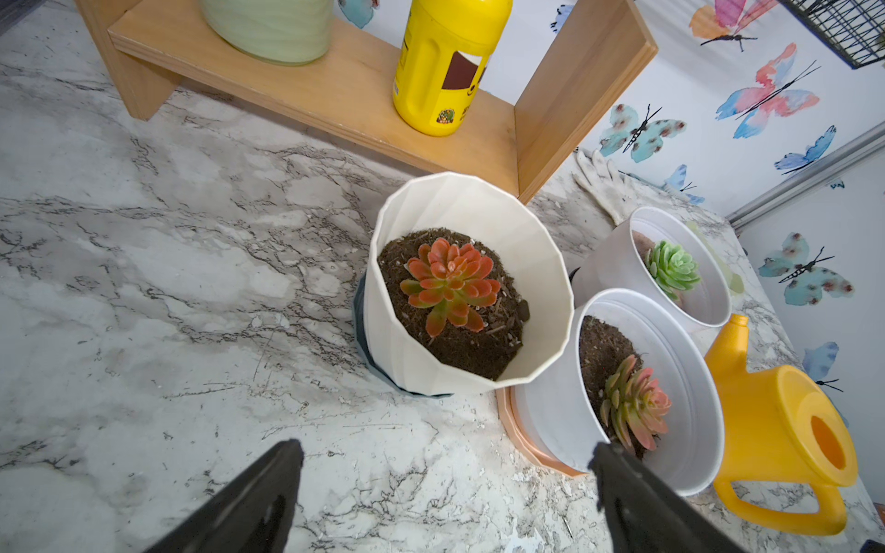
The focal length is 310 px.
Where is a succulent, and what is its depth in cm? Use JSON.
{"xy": [453, 269], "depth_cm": 20.1}
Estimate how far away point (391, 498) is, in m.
0.229
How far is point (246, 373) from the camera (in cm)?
22.7
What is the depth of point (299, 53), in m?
0.261
